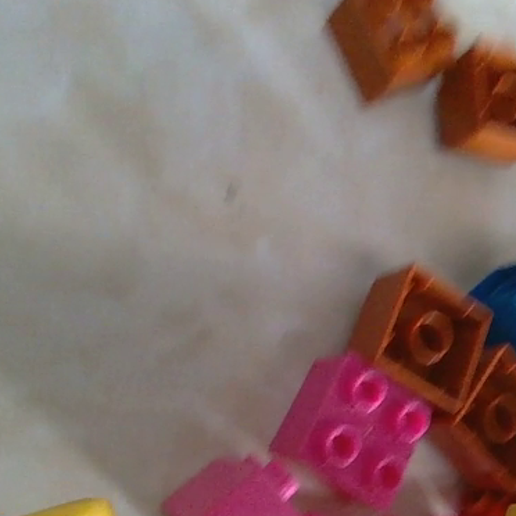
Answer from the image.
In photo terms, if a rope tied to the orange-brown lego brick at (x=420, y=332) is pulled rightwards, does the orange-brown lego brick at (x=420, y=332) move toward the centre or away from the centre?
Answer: Away from the centre.
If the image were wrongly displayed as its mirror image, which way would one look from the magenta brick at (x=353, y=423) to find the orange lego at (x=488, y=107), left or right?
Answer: Left.
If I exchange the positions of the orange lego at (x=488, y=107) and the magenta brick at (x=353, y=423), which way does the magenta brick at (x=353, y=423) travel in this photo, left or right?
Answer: Right.
